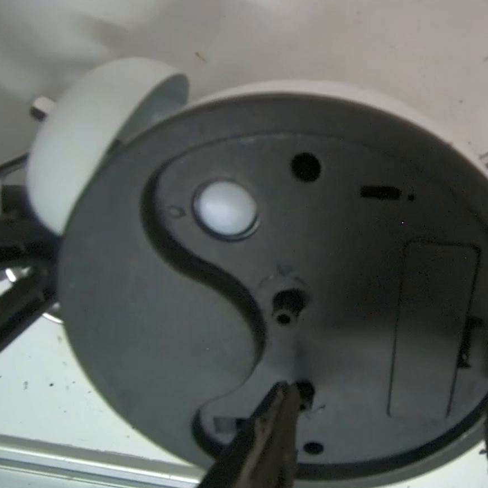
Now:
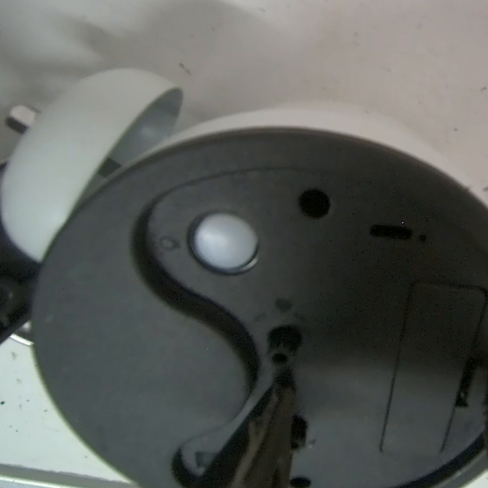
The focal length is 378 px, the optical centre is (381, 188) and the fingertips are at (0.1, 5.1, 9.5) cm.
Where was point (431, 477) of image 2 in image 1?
[439, 441]
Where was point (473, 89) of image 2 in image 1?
[476, 60]
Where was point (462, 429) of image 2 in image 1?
[466, 391]
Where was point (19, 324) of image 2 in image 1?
[53, 300]
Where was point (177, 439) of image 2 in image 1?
[194, 403]
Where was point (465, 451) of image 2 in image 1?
[470, 414]
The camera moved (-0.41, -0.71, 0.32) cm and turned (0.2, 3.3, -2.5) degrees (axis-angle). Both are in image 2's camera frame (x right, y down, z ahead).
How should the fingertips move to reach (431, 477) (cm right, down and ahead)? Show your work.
Same point in image 1: (439, 441)
Lens distortion: small
Without the rotation = (439, 441) rotated by (-0.2, -3.3, 2.5) degrees = (406, 443)
Parallax in y = 443 - 477 = -34 px
Pixels from centre = 443 - 188 = 255 px
Depth = (focal length * move down - pixels from centre * move ahead) / parallax = (378 * (-0.71) - 255 * 0.32) / (-34) = (-268.38 - 81.6) / (-34) = -349.98 / (-34) = 10.3 cm
Right of the camera: about 1.4 cm
Down from the camera: about 7.4 cm
Offset = (right, down, depth) - fingertips = (1.4, 7.4, 10.3) - (0.1, 5.1, 9.5) = (1.3, 2.3, 0.8) cm
Between the fingers? no
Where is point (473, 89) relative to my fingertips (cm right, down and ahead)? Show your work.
Same point in image 1: (476, 60)
Lens distortion: small, but non-square pixels can throw off triangulation
Depth: about 11.5 cm
Right of the camera: about 2.8 cm
Down from the camera: about -2.8 cm
Offset = (right, down, depth) - fingertips = (2.8, -2.8, 11.5) - (0.1, 5.1, 9.5) = (2.7, -7.9, 2.0) cm
Between the fingers? no
